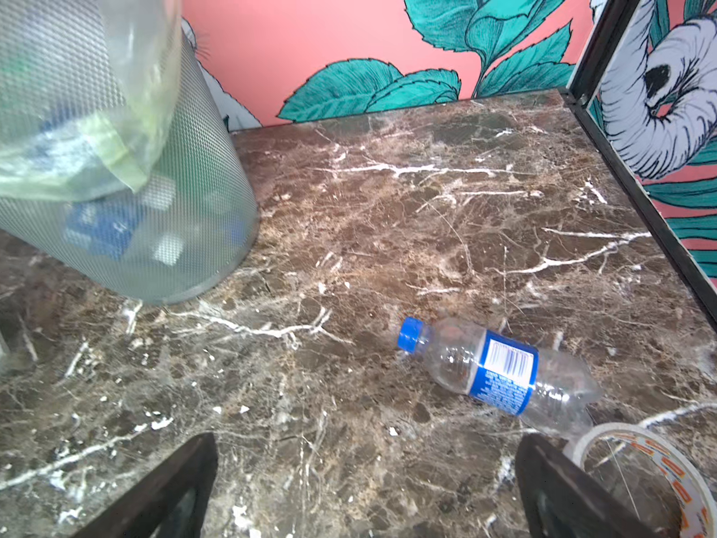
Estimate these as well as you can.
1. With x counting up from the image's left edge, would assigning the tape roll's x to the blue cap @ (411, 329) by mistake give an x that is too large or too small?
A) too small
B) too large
B
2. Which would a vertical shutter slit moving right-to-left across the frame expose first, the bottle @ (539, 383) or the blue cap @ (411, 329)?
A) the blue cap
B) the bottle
B
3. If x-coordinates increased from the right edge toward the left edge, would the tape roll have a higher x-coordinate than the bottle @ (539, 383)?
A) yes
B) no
B
